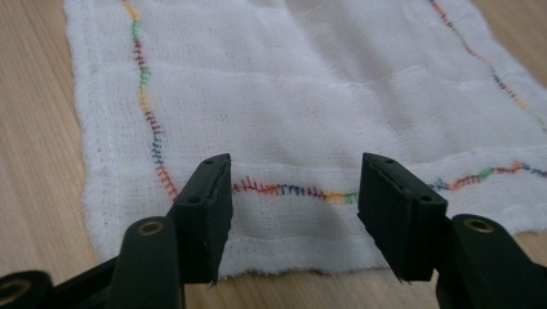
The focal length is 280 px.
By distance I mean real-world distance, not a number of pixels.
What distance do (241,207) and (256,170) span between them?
1.7 centimetres

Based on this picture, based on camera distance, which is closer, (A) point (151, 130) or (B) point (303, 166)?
(A) point (151, 130)

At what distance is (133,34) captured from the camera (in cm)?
13.2

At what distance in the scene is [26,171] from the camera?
0.342 ft

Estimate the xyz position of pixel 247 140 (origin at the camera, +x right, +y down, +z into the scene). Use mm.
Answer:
(-11, -5, 115)

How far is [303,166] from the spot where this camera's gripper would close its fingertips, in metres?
0.016

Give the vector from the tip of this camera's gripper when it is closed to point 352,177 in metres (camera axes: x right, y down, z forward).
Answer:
(0.028, 0.004, 0.016)

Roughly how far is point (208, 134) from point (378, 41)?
0.113 metres

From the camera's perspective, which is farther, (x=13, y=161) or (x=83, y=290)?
(x=13, y=161)

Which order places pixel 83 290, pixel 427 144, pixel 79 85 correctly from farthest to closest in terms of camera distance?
pixel 427 144 > pixel 79 85 > pixel 83 290

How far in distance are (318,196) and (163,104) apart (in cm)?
7.4

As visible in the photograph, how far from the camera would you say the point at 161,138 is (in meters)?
0.099

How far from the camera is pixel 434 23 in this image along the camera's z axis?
18.0cm

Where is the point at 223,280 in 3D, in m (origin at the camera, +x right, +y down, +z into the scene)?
(-0.018, 0.047, 0.105)

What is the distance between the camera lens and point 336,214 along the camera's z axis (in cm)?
12.2

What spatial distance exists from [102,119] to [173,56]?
0.046 metres

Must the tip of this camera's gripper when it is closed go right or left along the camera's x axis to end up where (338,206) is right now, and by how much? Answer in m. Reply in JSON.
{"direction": "right", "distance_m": 0.020}

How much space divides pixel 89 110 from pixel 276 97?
81 mm

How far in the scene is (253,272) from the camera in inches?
4.26

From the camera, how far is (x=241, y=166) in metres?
0.112

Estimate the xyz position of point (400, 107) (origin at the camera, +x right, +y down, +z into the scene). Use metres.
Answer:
(0.068, -0.025, 0.150)

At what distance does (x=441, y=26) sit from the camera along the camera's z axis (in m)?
0.181

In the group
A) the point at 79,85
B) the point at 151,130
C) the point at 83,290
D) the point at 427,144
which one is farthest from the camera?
the point at 427,144

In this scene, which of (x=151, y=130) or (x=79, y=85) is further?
(x=79, y=85)

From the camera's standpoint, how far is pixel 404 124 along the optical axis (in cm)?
14.7

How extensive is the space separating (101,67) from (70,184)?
0.054 meters

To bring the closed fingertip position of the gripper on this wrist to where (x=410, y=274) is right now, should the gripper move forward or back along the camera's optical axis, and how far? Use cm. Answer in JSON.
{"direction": "back", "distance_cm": 4.4}
